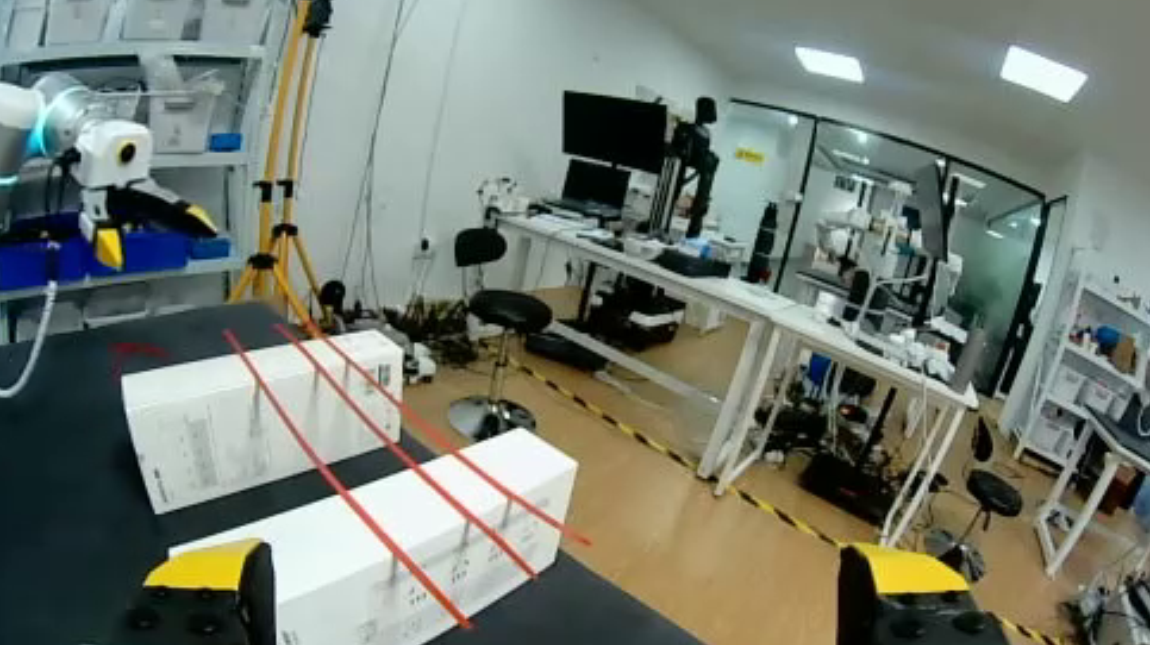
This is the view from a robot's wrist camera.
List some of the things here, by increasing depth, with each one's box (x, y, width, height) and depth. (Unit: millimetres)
- white cardboard box: [121, 331, 281, 183]; 337 mm
- white desk: [498, 217, 295, 261]; 1718 mm
- black stool: [448, 228, 104, 212]; 2081 mm
- black monitor: [562, 90, 105, 84]; 2363 mm
- black monitor: [562, 159, 67, 50]; 2587 mm

